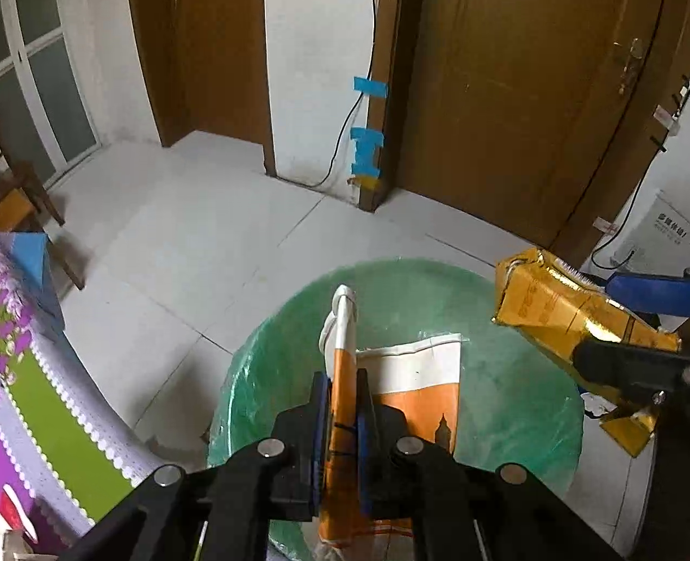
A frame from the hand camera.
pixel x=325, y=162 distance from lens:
1.34 metres
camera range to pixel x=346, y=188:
1.40 metres
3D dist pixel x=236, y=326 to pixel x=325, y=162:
0.76 metres
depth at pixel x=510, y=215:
1.34 metres
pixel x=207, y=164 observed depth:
1.63 metres
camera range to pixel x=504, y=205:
1.32 metres
